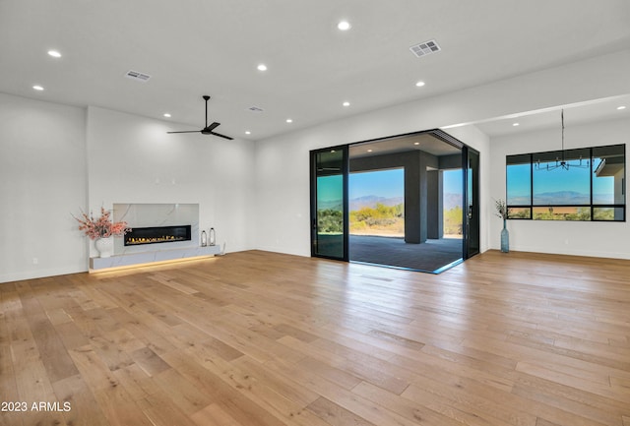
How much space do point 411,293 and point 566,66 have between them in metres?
4.01

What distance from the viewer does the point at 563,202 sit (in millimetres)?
7914

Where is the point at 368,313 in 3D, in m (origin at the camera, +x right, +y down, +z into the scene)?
(0.65, 1.23, 3.70)

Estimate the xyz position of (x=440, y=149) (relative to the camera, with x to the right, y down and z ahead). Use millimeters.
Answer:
(4413, -2250, 10648)

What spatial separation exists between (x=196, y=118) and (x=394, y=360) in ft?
22.1

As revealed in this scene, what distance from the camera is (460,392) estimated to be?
212 cm

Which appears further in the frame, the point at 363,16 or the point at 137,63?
the point at 137,63

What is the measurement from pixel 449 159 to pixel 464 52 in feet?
27.6

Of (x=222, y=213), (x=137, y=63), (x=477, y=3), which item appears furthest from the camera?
(x=222, y=213)

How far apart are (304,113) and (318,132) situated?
994 millimetres

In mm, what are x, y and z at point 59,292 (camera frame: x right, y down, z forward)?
(-4007, 1251, 4750)

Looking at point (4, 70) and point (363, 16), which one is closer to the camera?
point (363, 16)

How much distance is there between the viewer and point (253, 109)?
255 inches

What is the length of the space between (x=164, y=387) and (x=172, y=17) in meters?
3.61

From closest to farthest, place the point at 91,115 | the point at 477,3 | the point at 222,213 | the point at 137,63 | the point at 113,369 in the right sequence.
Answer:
the point at 113,369, the point at 477,3, the point at 137,63, the point at 91,115, the point at 222,213

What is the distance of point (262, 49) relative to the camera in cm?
401

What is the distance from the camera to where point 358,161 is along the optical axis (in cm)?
1221

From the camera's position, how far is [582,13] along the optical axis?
10.7 feet

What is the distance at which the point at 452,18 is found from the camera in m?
3.35

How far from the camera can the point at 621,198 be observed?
23.0ft

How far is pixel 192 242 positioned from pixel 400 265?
208 inches

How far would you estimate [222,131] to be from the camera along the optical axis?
27.1ft

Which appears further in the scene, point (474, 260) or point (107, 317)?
point (474, 260)
